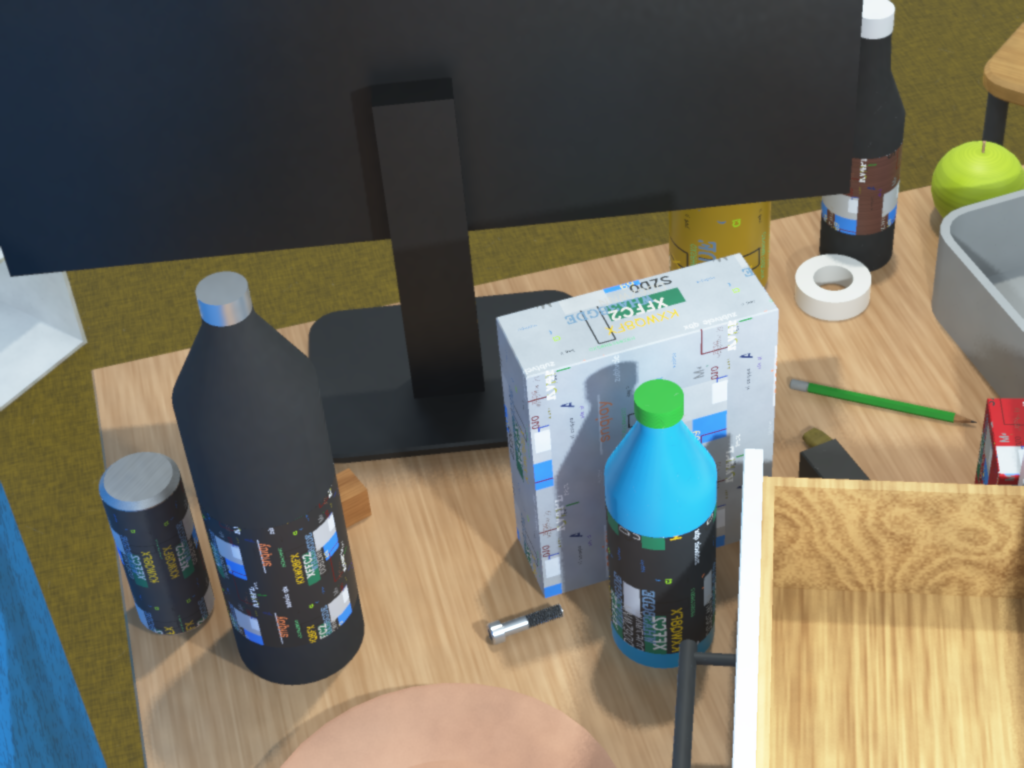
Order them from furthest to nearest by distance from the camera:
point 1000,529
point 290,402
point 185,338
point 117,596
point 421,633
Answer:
1. point 185,338
2. point 117,596
3. point 421,633
4. point 1000,529
5. point 290,402

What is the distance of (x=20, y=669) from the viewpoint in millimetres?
1424

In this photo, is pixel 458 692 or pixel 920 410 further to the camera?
pixel 920 410

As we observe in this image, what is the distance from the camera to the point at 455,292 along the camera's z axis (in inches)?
52.89

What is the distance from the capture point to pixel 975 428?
4.469ft

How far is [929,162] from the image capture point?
118.16 inches

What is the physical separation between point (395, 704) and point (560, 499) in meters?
0.171

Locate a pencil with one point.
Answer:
[878,402]

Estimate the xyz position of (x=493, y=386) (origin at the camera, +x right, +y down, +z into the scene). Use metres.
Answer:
(-0.014, 0.002, 1.417)

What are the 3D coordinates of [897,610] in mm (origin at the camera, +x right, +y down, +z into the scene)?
(256, 150, 1219)

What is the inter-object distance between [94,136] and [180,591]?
12.48 inches

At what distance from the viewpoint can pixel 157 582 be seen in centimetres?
122.6

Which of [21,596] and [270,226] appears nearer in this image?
[270,226]

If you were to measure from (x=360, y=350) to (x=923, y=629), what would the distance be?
50.1cm

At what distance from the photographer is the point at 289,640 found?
3.931 feet

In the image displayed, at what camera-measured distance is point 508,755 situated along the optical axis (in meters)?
1.168

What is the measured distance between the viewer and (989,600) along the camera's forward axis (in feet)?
4.003

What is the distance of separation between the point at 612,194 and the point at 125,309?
168.3cm
